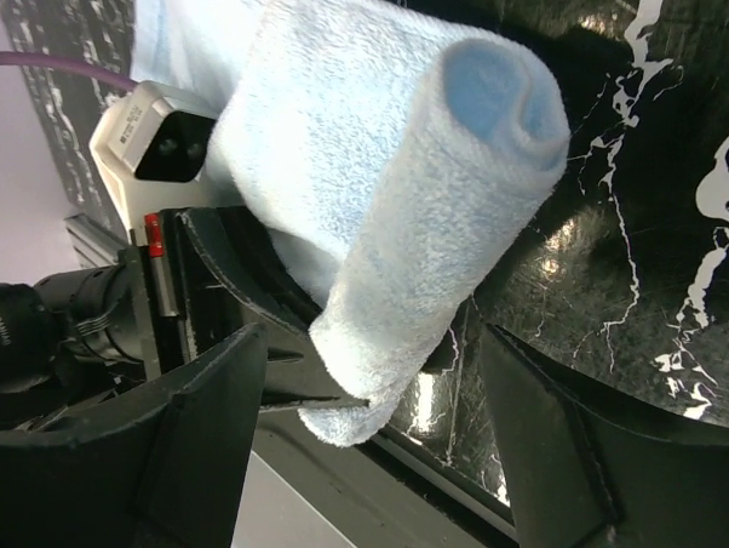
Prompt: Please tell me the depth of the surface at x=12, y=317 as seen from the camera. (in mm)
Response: Looks like 229 millimetres.

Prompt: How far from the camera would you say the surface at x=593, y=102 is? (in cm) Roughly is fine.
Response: It's about 14 centimetres away.

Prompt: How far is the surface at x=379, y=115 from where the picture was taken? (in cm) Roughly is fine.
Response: I'd say 17 centimetres.

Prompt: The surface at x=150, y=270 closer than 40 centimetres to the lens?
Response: Yep

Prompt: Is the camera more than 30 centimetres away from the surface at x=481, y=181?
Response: Nope

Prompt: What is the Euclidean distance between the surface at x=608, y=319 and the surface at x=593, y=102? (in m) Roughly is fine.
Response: Just about 0.07 metres.

